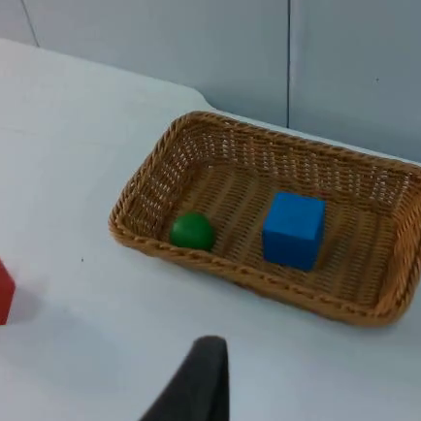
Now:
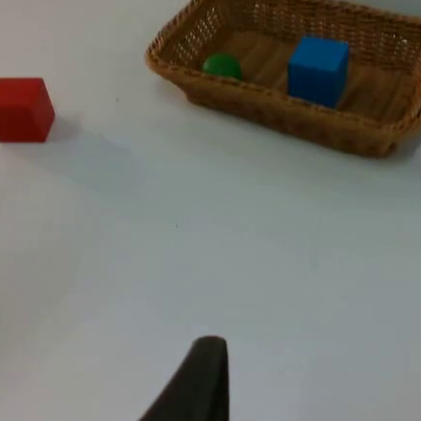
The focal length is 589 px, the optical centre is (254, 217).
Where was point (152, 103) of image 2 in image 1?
[120, 261]
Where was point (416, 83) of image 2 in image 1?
[397, 227]
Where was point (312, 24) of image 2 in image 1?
[285, 163]
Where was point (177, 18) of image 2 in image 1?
[141, 173]
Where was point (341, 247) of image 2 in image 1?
out of view
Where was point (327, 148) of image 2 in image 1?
[309, 314]
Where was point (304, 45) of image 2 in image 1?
[277, 204]
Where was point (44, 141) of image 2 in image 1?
[3, 323]
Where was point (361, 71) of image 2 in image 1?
[339, 212]
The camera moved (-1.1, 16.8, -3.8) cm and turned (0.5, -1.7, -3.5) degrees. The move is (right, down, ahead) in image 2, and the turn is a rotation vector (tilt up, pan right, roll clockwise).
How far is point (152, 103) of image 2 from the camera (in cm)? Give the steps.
Same point in image 1: (120, 261)
Lens distortion: small
Corrected for the turn = (120, 261) rotated by (-0.5, 1.7, 3.5) degrees = (136, 258)
Parallax in y = 258 - 103 = 155 px
Pixels from centre = 258 - 217 = 41 px
Depth = (focal length · move down - pixels from centre · move ahead) / parallax = (589 · 16.8 - 41 · (-3.8)) / 155 = (9895.2 - (-155.8)) / 155 = 10051 / 155 = 64.8 cm
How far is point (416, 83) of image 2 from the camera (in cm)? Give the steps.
Same point in image 1: (397, 227)
Lens distortion: small
Corrected for the turn = (397, 227) rotated by (-0.5, 1.7, 3.5) degrees = (415, 242)
Parallax in y = 242 - 83 = 159 px
Pixels from centre = 242 - 217 = 25 px
Depth = (focal length · move down - pixels from centre · move ahead) / parallax = (589 · 16.8 - 25 · (-3.8)) / 159 = (9895.2 - (-95)) / 159 = 9990.2 / 159 = 62.8 cm
